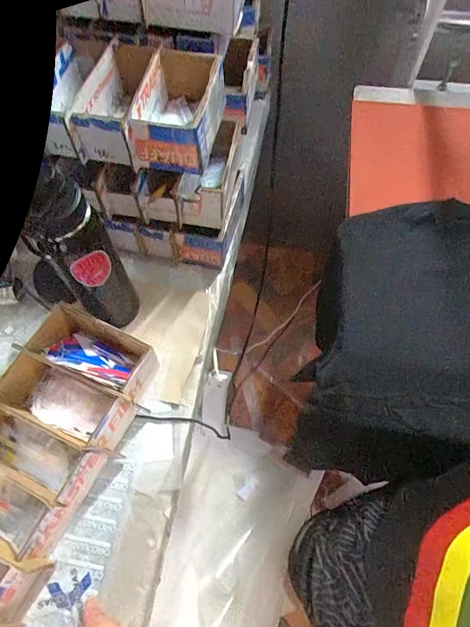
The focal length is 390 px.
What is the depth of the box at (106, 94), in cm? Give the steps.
Opposite edges: (117, 39), (97, 162)
True span ~ 17.3 cm
Span in pixels = sqrt((117 - 97)**2 + (162 - 39)**2) = 125 px
Distance = focal length * true span / span in pixels = 390 * 17.3 / 125 = 54.0 cm
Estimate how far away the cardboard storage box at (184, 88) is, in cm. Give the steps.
Opposite edges: (175, 49), (175, 170)
True span ~ 16.4 cm
Span in pixels = 170 - 49 = 121 px
Distance = focal length * true span / span in pixels = 390 * 16.4 / 121 = 52.9 cm
